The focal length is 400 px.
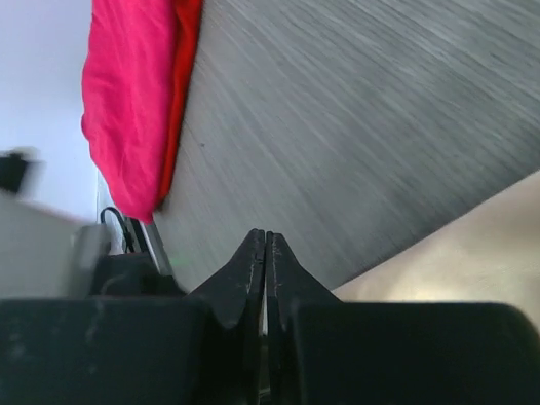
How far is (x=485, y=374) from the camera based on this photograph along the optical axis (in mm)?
31

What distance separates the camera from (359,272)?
0.19 metres

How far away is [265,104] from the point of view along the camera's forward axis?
9.44 inches

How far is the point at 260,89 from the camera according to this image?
0.24 m

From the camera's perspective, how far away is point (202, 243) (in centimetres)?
35.1

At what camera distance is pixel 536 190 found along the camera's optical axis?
0.12 meters

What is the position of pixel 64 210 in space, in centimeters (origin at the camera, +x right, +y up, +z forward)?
(-39.2, -1.5, 76.4)

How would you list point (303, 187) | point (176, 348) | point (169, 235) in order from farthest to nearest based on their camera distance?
point (169, 235)
point (303, 187)
point (176, 348)

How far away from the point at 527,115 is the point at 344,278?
10.9 cm

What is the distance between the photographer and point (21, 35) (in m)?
0.52

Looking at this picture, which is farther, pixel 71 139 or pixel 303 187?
pixel 71 139

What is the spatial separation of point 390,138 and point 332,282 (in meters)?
0.08

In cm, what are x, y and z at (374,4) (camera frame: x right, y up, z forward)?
(4.3, 8.1, 16.2)

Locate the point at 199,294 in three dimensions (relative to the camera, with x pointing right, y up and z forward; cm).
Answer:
(-1.5, -1.9, 8.5)

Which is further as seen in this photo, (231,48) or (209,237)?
(209,237)

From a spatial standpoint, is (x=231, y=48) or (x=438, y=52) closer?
(x=438, y=52)

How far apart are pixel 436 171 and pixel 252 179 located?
13.9 centimetres

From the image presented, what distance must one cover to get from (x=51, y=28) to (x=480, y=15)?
22.33 inches

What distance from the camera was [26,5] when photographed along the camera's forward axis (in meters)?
0.50

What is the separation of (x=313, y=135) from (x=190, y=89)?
17.0 centimetres

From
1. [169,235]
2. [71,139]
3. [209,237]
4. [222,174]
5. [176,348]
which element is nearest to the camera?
[176,348]

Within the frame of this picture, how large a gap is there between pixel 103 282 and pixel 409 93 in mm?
131

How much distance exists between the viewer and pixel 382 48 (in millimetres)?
161
